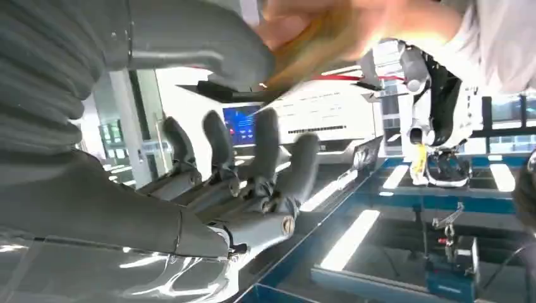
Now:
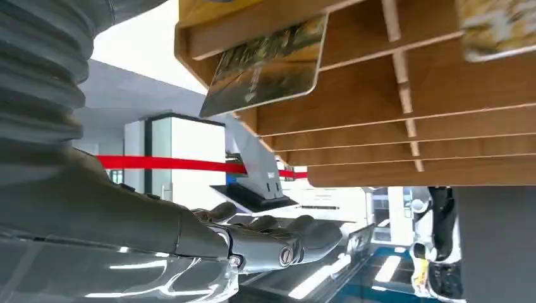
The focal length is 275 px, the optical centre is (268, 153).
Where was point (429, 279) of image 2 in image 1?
[428, 166]
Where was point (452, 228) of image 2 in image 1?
[453, 108]
